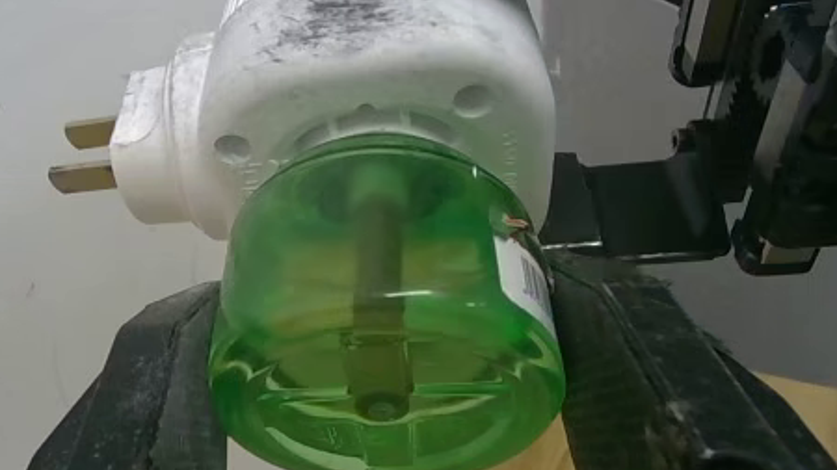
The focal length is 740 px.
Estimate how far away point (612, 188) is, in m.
0.139
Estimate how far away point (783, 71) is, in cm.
10.0
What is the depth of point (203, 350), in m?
0.088
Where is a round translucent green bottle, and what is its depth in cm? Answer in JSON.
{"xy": [387, 350], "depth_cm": 7.7}
